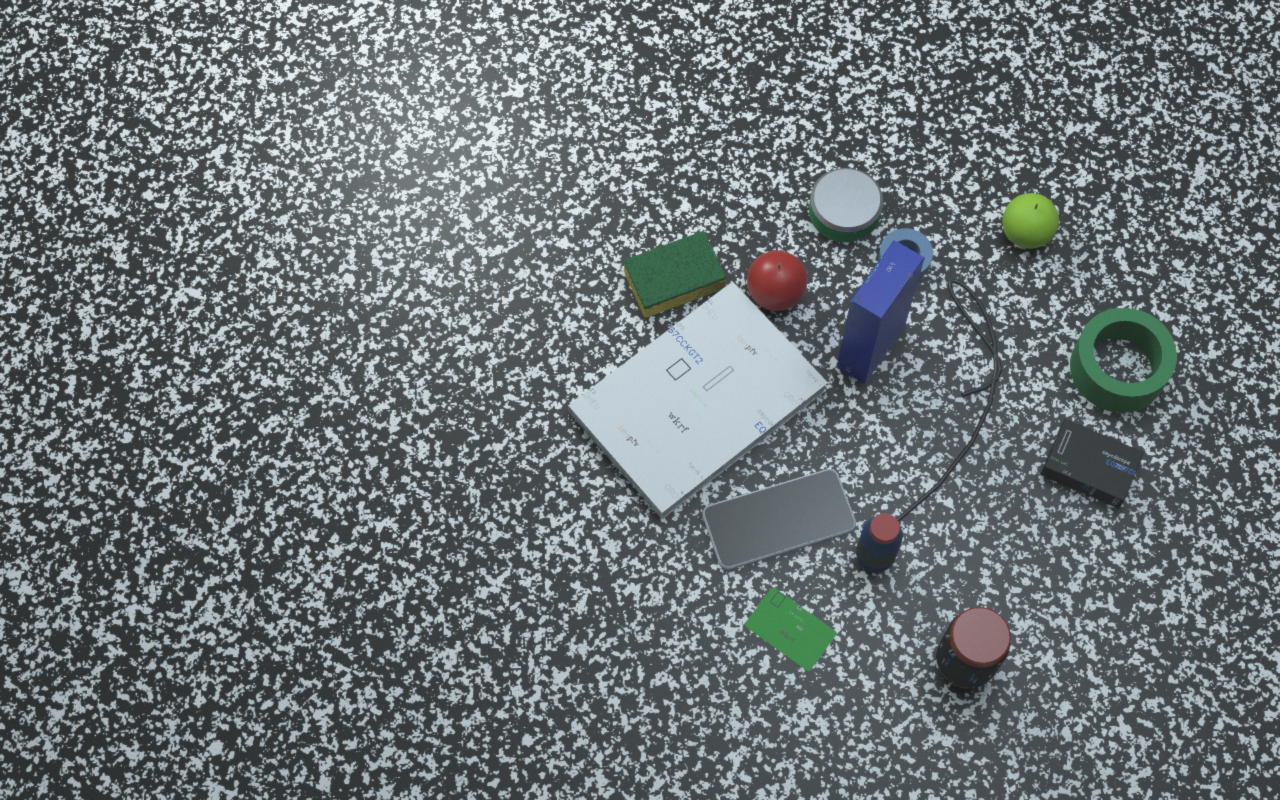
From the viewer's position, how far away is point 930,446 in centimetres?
197.4

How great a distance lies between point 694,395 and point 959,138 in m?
0.473

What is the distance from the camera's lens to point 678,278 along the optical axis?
2026 millimetres

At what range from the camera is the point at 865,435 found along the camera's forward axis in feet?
6.496

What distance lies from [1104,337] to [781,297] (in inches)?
14.69

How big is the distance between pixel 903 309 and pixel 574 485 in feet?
1.355

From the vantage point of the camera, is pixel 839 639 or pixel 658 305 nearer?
pixel 839 639

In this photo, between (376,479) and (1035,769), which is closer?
(1035,769)

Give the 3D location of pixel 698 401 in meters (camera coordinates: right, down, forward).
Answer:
(0.066, 0.002, 1.974)

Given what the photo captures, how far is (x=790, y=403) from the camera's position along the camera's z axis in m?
1.972

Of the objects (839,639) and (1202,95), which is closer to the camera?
(839,639)

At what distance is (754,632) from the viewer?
189.4 centimetres

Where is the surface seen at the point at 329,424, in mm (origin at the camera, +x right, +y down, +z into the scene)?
(-352, 28, 1997)

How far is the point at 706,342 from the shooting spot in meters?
2.002

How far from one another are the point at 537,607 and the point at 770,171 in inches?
23.67

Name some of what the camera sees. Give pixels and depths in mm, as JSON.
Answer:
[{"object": "box", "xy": [1092, 463], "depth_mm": 1934}]

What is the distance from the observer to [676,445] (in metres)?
1.955

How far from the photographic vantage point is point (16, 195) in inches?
83.39
